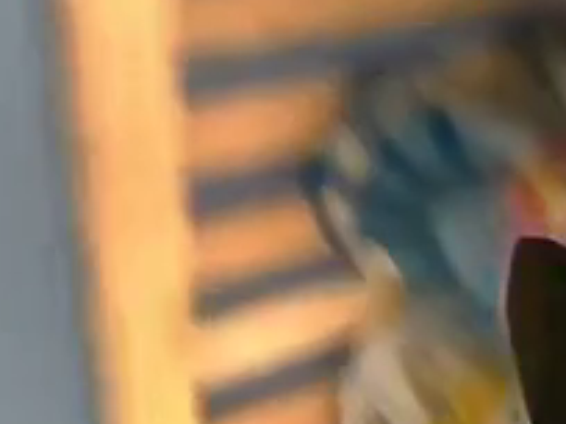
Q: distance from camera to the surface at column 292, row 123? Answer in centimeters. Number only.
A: 20.1
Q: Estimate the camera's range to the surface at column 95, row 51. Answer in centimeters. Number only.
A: 16.1
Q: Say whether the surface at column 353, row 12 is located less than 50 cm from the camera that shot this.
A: Yes
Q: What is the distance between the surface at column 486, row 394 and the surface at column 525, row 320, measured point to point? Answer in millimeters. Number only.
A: 101
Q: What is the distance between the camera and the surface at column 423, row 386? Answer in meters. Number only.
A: 0.211
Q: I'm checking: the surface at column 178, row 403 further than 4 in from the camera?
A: Yes
